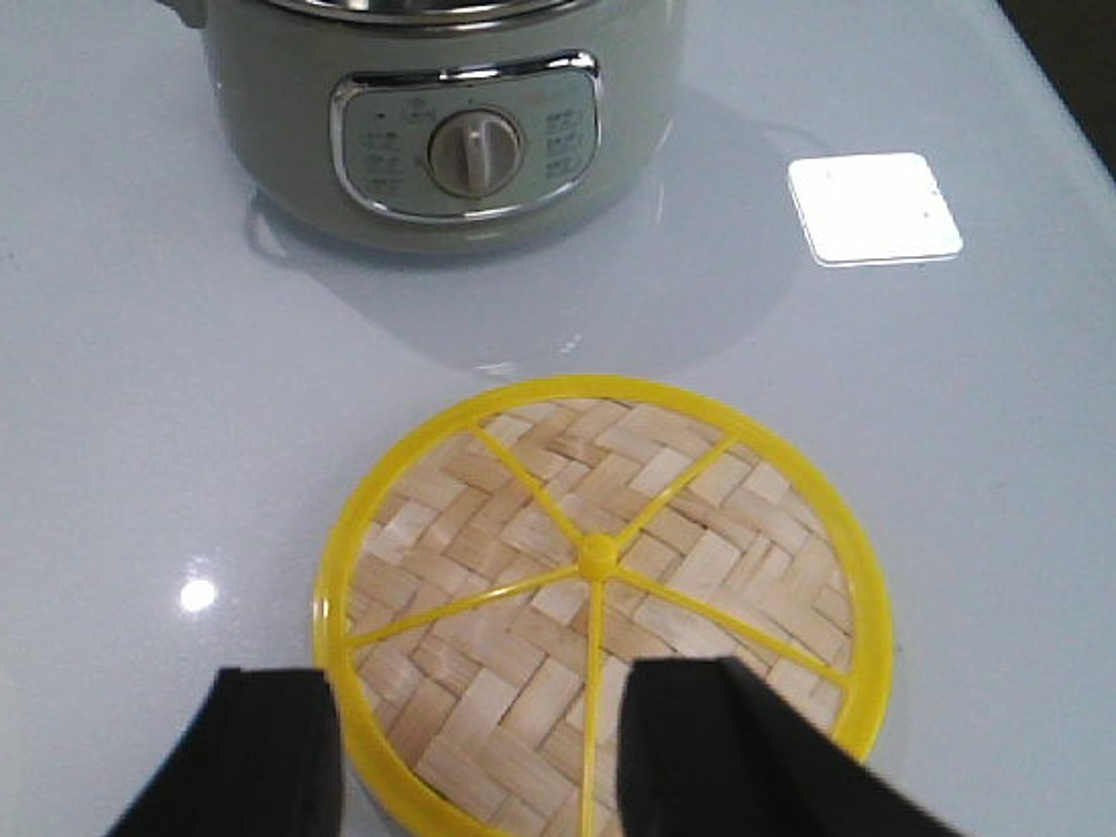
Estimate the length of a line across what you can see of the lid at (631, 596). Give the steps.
Physical size ≈ 22.0 cm
Edge pixels: (359, 773), (819, 475)
Size in pixels = √((819 − 359)² + (773 − 475)²) = 548 px
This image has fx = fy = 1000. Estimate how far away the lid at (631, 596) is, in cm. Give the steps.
Distance = focal length × physical size ÷ size in pixels = 1000 × 22.0 ÷ 548 = 40.1 cm
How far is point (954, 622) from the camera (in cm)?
40.3
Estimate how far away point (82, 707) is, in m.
0.393
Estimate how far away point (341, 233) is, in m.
0.500
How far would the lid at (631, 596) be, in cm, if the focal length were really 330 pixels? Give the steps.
Distance = focal length × physical size ÷ size in pixels = 330 × 22.0 ÷ 548 = 13.2 cm
